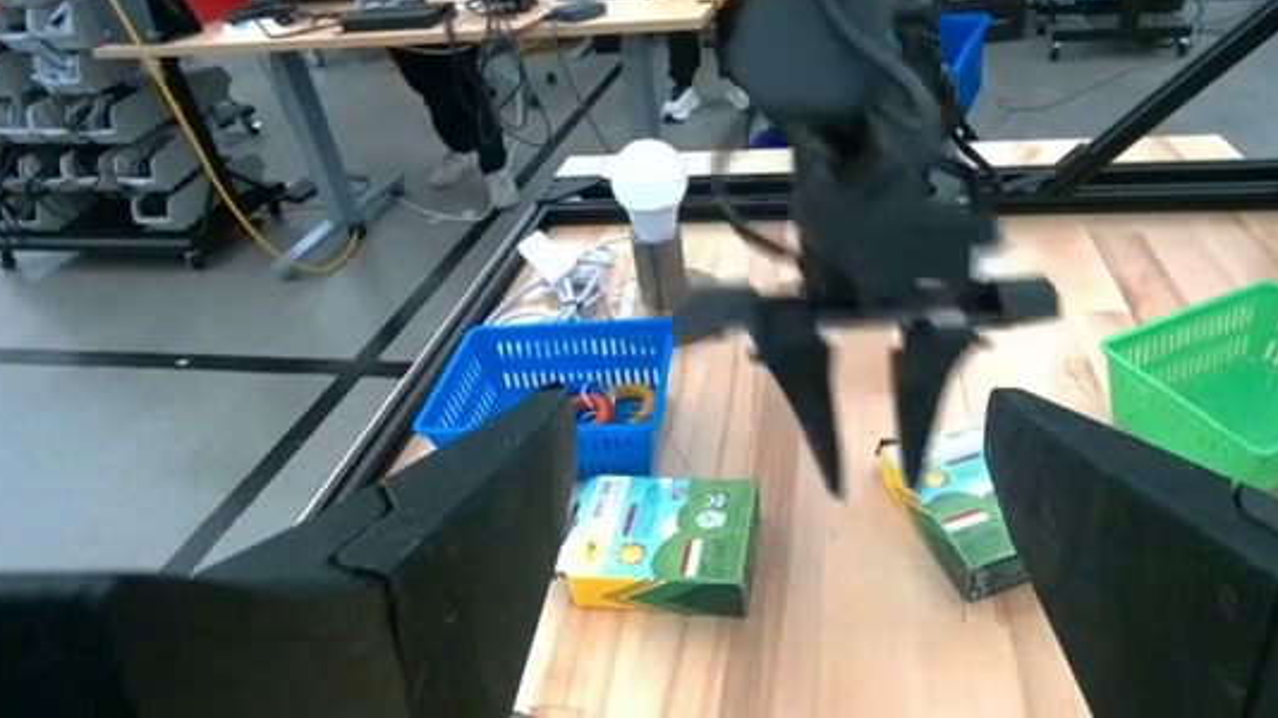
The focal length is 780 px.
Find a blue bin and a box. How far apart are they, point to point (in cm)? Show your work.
Blue bin: pixel (510, 360), depth ≈ 56.8 cm
Box: pixel (666, 530), depth ≈ 42.5 cm
Offset across the image ≈ 14.8 cm
Depth offset = 56.8 − 42.5 = 14.3 cm
Straight-line distance = √(offset across the image² + depth offset²) = √(14.8² + 14.3²) = 20.6 cm
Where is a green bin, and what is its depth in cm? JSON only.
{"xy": [1262, 384], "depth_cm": 51.1}
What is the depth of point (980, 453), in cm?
45.0
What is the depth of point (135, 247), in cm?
260.5
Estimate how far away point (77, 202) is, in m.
2.623
